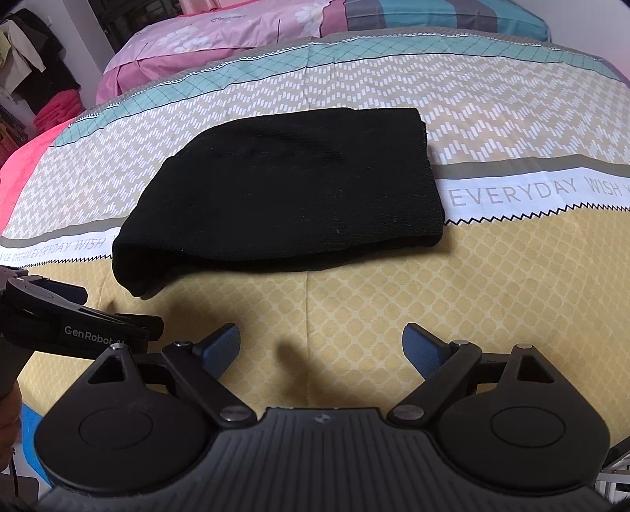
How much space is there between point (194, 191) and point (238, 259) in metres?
0.063

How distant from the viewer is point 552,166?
0.230 meters

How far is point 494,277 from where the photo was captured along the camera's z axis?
175mm

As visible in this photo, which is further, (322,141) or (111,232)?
(111,232)

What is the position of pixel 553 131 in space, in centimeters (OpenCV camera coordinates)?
(29.3, -15.8, 26.3)

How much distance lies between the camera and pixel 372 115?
207mm

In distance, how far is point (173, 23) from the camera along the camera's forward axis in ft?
2.823

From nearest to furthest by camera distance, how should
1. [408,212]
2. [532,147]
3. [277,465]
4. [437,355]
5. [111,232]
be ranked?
[277,465] < [437,355] < [408,212] < [532,147] < [111,232]

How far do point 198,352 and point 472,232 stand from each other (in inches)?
7.50

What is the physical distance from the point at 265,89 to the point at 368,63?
6.50 inches

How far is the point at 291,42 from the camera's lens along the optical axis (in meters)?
0.479

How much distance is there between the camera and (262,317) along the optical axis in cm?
18.2

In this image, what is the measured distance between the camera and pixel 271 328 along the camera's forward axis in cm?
17.8

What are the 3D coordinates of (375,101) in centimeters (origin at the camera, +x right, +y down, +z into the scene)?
(6.7, -19.5, 33.3)

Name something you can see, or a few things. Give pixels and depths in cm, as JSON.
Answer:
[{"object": "bed cover", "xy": [433, 284], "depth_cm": 17.9}, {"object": "pants", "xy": [292, 201], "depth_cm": 18.5}]

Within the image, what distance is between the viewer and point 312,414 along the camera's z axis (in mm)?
57

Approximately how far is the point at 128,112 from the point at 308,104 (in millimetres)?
420

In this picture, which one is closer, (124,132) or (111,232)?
(111,232)
